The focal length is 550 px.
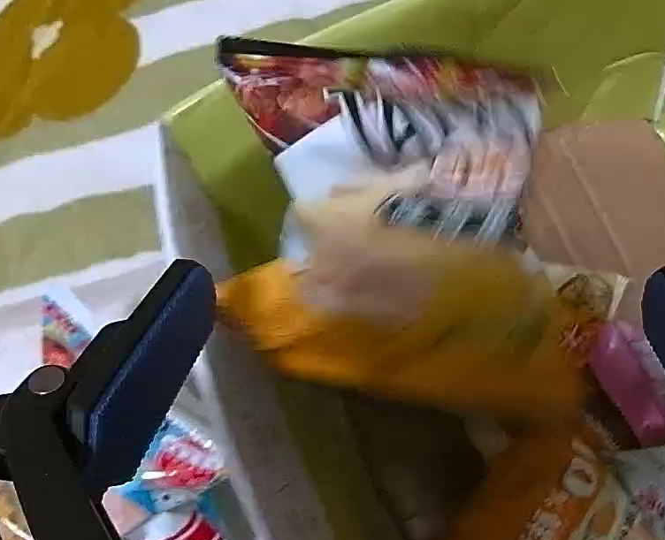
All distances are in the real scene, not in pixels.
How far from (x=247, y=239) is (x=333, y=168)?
0.247 ft

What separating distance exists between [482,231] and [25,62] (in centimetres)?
60.5

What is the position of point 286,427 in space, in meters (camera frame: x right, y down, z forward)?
(-0.017, 0.056, 0.185)

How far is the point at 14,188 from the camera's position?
0.494 metres

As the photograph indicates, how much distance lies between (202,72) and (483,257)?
46.1cm

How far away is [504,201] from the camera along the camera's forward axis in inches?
5.29

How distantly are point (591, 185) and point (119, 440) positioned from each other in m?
0.258

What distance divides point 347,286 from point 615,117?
0.212 metres

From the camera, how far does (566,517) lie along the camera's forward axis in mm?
169

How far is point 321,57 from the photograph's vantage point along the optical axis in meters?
0.154

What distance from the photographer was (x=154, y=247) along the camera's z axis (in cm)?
47.3

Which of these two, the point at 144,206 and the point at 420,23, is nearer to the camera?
the point at 420,23

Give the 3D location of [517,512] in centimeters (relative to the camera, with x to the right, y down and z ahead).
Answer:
(6.1, 9.3, 17.8)

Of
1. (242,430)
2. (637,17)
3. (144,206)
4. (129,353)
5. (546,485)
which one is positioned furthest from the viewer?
(144,206)

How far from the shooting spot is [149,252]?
0.472m

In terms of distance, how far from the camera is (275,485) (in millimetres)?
155

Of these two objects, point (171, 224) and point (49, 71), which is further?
point (49, 71)

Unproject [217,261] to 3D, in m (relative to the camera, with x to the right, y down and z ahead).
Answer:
(-0.038, -0.002, 0.179)

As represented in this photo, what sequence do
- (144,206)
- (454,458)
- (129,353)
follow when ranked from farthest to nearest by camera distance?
(144,206), (454,458), (129,353)

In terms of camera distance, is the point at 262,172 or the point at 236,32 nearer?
the point at 262,172

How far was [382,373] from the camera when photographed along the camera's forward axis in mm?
142

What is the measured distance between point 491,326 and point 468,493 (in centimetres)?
13.6

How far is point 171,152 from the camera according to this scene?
163 millimetres
